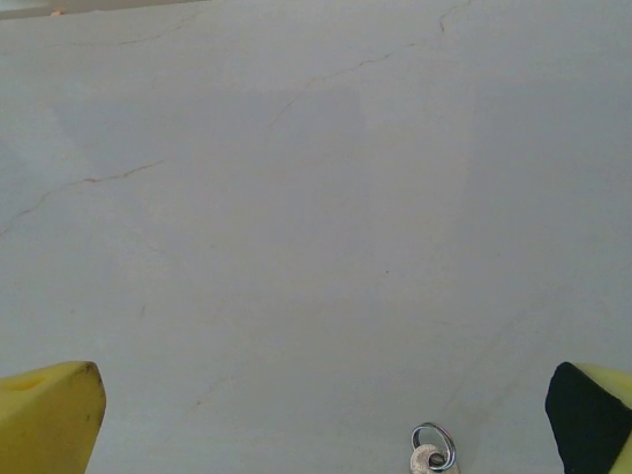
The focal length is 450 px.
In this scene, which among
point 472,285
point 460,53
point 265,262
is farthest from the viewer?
point 460,53

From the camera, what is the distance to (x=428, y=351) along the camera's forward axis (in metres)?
0.173

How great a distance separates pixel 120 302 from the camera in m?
0.211

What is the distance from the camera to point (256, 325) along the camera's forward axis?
0.192 m

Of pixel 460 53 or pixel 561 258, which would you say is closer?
pixel 561 258

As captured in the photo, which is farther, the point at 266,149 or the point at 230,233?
the point at 266,149

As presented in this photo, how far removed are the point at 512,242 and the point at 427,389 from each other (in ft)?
0.250

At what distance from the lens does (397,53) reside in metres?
0.301

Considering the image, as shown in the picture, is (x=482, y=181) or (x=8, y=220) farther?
(x=8, y=220)

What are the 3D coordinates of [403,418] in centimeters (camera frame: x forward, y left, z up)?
(16.0, -3.1, -6.3)

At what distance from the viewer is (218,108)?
0.295 meters

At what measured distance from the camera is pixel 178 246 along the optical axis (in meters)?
0.227

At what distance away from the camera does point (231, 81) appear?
0.314 metres

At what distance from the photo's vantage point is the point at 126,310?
20.8cm

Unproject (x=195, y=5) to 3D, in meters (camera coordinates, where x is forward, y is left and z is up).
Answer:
(0.405, 0.109, 0.211)

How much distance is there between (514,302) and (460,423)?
0.175ft

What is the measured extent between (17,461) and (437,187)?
194 mm

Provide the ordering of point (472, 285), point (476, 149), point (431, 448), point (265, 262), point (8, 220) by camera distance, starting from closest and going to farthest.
1. point (431, 448)
2. point (472, 285)
3. point (265, 262)
4. point (476, 149)
5. point (8, 220)

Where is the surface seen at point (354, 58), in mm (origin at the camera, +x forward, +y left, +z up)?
(306, -26, 122)

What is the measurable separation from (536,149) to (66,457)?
22.9 cm

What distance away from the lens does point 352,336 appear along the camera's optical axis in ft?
0.596

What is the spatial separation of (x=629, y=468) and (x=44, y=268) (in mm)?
250

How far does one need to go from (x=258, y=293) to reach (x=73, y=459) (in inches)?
4.66
